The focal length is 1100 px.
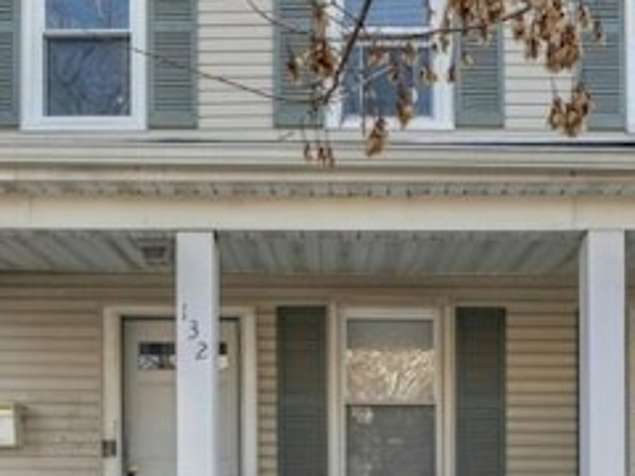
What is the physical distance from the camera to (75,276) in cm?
759

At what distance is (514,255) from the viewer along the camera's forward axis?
6759 millimetres

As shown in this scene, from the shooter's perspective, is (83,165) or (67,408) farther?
(67,408)

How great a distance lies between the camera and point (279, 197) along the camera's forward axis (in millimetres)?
5710

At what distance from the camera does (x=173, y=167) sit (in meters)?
5.53

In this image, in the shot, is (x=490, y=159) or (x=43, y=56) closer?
(x=490, y=159)

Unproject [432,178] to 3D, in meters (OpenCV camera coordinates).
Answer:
(0.58, -0.30, 5.46)

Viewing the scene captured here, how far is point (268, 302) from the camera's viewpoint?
750cm

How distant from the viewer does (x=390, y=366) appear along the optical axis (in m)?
7.52

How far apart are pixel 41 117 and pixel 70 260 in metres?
1.02

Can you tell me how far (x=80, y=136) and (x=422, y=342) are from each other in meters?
2.67

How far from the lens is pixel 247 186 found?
5640 millimetres

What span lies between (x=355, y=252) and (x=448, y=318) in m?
1.15

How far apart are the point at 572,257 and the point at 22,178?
334 cm

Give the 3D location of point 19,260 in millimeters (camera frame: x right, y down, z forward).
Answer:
(-1889, 145, 7155)

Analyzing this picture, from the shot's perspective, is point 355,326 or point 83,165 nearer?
point 83,165

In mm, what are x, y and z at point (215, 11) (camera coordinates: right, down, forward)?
(-683, -1533, 7548)

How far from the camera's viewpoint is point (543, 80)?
7427mm

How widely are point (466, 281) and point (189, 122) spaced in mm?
2153

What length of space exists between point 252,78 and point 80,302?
192 centimetres

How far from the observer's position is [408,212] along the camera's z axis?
5695mm
